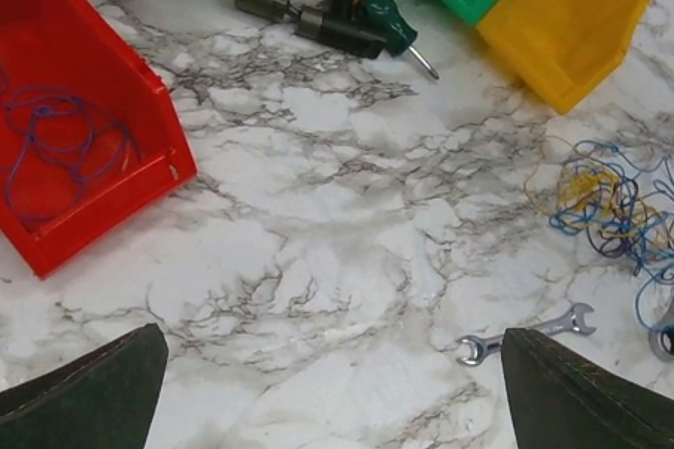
Should I tell a person facing the camera to turn to their left from the wrench located at (571, 321) to find the screwdriver located at (376, 9)?
(A) yes
(B) no
(B)
In a NumPy image array indexed as img[row, col] with row 0 at the top, is the row index of the wrench located at (571, 321) smaller than that of the screwdriver located at (376, 9)?
(A) yes
(B) no
(B)
If a robot that mixes up left and right were told to grab the one on the right in this view, which of the screwdriver located at (376, 9) or the wrench located at (571, 321) would it grab?
(A) the screwdriver
(B) the wrench
(A)
